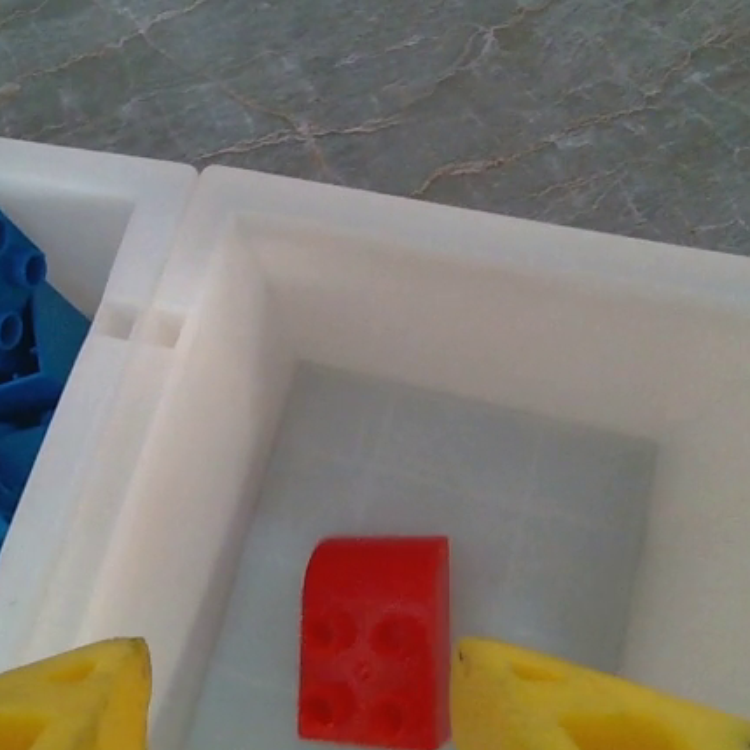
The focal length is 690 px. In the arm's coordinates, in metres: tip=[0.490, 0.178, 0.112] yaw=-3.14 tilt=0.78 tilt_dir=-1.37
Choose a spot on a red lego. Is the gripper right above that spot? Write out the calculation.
Red lego: at (375, 630)
Spot straight below the gripper: (354, 656)
Gap right in the image ≈ 0.005 m
Gap up in the image ≈ 0.005 m
Image right, in the arm's axes = (cos(yaw), sin(yaw)) = (cos(-3.14), sin(-3.14)) = (-1.000, -0.002)
Image up, in the arm's axes = (-sin(yaw), cos(yaw)) = (0.002, -1.000)
Move = gap right × image right + gap up × image up = 0.005 × (-1.000, -0.002) + 0.005 × (0.002, -1.000) = (-0.005, -0.005) m
New position = tip + move = (0.490, 0.178) + (-0.005, -0.005) = (0.485, 0.173) m
Length of the move = √((-0.005)² + (-0.005)²) = 0.007 m
Lined up (within 0.02 m)? 0.007 < 0.02, so yes
